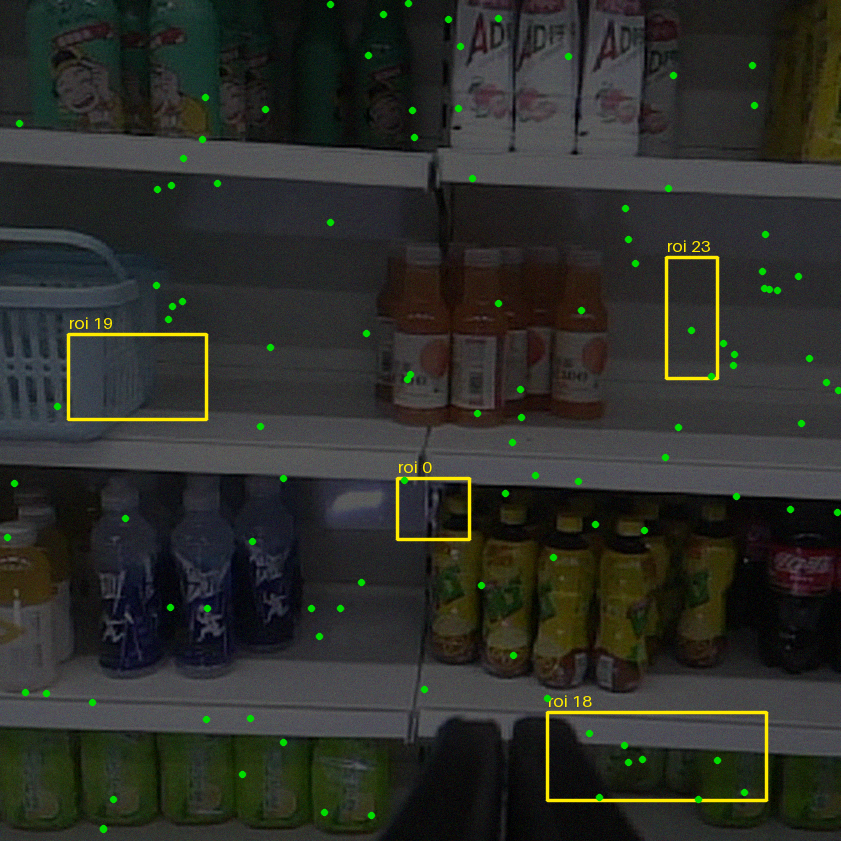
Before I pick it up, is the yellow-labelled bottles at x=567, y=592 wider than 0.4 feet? Nope
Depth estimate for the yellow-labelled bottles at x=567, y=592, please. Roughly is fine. 4 feet
